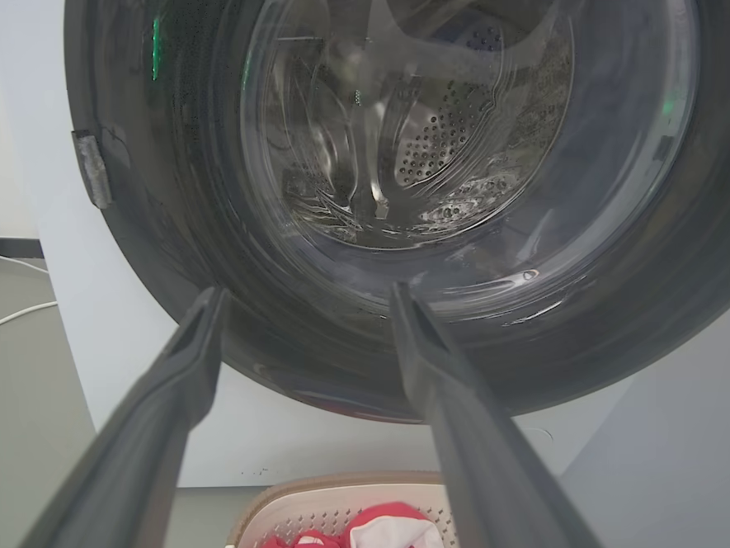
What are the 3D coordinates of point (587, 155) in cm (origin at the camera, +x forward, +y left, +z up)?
(35.2, -18.4, 9.9)

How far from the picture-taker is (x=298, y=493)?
395mm

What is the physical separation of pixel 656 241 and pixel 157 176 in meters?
0.373

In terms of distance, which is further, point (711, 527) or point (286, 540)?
point (711, 527)

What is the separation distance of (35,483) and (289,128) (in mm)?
567

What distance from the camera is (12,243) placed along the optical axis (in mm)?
865

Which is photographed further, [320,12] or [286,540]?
[286,540]

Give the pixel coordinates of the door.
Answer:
(380, 191)

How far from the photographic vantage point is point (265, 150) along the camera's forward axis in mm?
300

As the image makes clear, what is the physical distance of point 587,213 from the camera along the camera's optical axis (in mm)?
362

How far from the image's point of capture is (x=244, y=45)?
253 mm

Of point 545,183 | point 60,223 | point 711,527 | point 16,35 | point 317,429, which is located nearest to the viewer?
point 16,35

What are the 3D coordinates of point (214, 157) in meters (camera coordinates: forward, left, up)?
(0.276, 0.106, 0.082)

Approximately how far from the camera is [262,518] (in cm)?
37.8

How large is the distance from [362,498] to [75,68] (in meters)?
0.441

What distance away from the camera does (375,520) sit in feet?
1.379

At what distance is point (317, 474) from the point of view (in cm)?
50.4

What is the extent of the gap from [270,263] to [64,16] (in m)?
0.200
